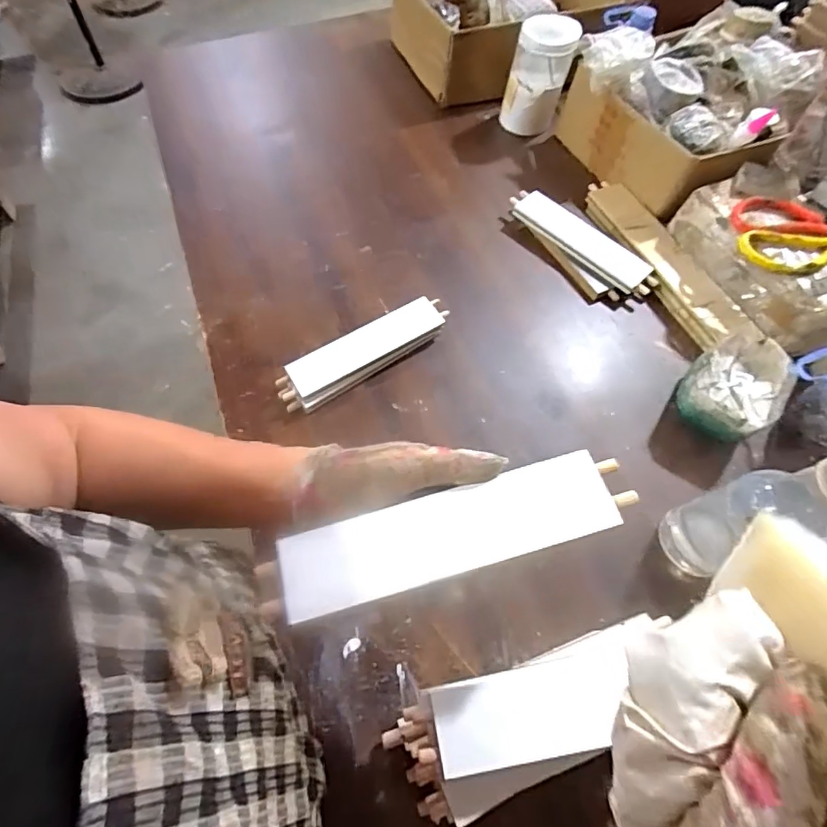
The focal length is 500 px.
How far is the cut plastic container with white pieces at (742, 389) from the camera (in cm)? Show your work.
Edge pixels: (675, 389), (792, 389)
Actual size: about 12.6 cm
Apparent size = 792 - 675 = 117 px
Distance from the camera = focal length * actual size / apparent size = 500 * 12.6 / 117 = 53.8 cm
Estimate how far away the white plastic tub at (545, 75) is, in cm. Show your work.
Edge pixels: (556, 13), (524, 138)
Actual size: about 20.3 cm
Apparent size = sqrt((556 - 524)^2 + (138 - 13)^2) = 129 px
Distance from the camera = focal length * actual size / apparent size = 500 * 20.3 / 129 = 78.7 cm
